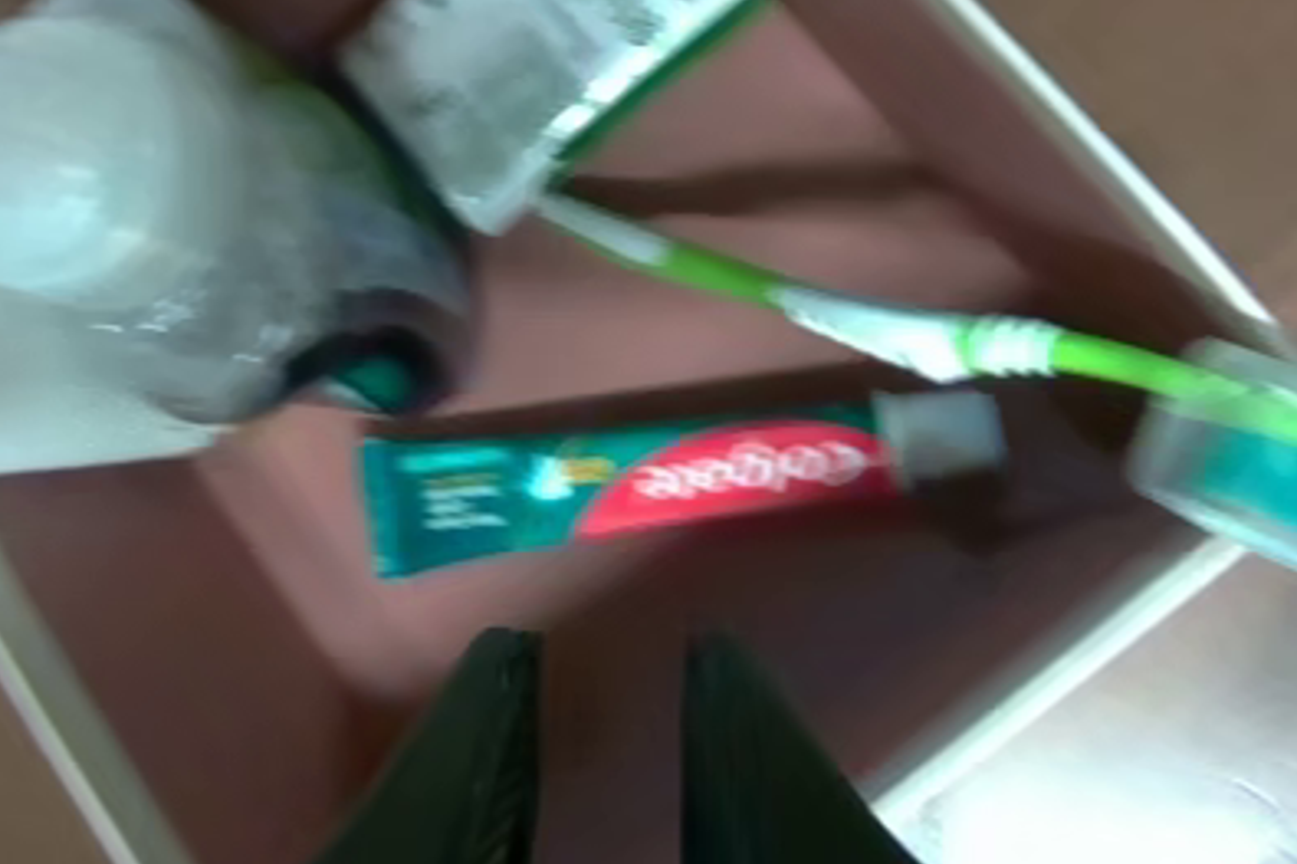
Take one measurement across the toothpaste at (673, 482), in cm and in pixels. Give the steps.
True size ≈ 14.3 cm
Endpoints: (369, 510), (1004, 453)
Size in pixels = √((1004 − 369)² + (510 − 453)²) = 638 px
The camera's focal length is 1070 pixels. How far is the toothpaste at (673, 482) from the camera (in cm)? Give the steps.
Distance from the camera = focal length × true size ÷ size in pixels = 1070 × 14.3 ÷ 638 = 24.0 cm
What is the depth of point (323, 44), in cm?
25.3
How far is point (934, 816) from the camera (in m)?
0.23
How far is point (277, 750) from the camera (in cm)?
22.4
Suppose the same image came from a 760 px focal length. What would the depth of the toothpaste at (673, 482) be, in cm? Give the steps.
Distance from the camera = focal length × true size ÷ size in pixels = 760 × 14.3 ÷ 638 = 17.0 cm
